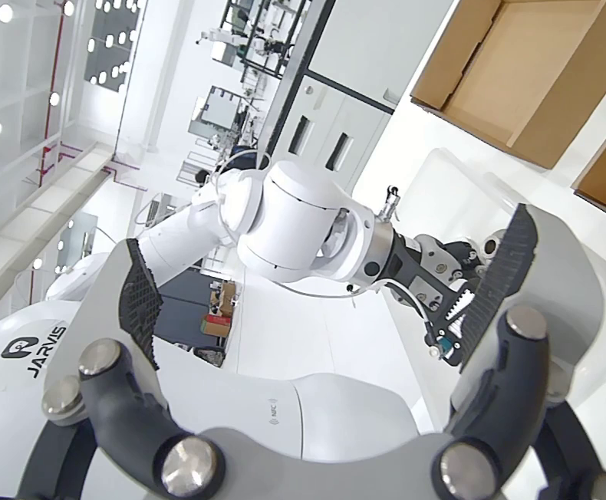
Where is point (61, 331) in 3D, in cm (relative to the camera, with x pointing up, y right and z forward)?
(-9.3, -27.7, 44.3)

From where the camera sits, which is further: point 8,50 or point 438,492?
point 8,50

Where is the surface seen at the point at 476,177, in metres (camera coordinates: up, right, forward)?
(0.104, 0.248, 0.511)

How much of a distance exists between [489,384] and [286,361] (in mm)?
3382

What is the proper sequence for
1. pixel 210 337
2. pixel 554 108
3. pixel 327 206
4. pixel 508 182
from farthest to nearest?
pixel 210 337
pixel 508 182
pixel 554 108
pixel 327 206

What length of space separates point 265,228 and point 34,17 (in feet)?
20.173

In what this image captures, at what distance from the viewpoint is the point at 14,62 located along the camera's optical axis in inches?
178.03

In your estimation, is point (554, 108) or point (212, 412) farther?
point (212, 412)

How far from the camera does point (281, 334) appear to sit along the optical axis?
3641 millimetres

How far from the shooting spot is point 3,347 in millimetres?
418

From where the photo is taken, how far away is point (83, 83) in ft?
19.058

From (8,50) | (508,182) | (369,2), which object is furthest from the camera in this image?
(8,50)

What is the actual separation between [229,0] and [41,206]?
404.7 centimetres

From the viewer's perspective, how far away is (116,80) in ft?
19.039

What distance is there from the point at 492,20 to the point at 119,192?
6632 mm

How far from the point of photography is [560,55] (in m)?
0.416

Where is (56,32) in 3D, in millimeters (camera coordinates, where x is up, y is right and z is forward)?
(3053, -3517, 5076)

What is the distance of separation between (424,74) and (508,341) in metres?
0.670

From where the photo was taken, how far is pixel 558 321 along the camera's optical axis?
7.3cm

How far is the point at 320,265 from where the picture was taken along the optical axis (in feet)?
1.197

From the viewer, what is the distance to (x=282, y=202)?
1.037 ft

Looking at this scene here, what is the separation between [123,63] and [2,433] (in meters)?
6.660

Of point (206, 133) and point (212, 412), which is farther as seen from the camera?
point (206, 133)
